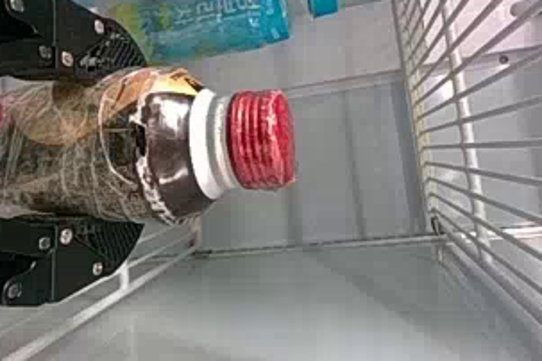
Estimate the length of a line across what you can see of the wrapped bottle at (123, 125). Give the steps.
Actual size ~ 5.6 cm
Edges: (120, 220), (126, 68)
Size in pixels = sqrt((126 - 120)**2 + (220 - 68)**2) = 152 px
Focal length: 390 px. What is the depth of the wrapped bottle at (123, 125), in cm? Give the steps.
Distance from the camera = focal length * actual size / size in pixels = 390 * 5.6 / 152 = 14.4 cm
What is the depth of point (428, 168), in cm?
42.3
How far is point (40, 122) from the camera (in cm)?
14.2
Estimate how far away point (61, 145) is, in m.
0.137
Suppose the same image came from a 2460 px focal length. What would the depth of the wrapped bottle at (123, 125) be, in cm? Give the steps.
Distance from the camera = focal length * actual size / size in pixels = 2460 * 5.6 / 152 = 90.6 cm
